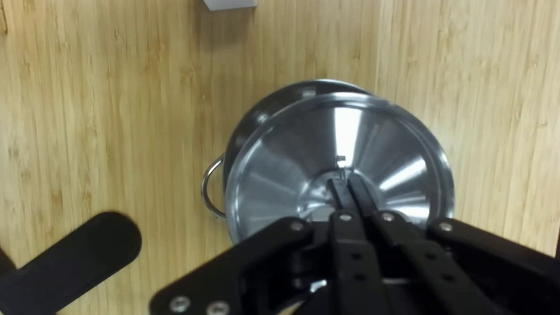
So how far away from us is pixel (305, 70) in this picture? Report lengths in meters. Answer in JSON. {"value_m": 0.261}
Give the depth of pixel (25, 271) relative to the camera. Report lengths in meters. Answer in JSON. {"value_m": 0.292}
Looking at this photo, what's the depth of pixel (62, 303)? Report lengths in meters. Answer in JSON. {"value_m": 0.296}
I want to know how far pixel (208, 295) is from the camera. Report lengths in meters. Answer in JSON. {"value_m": 0.088}
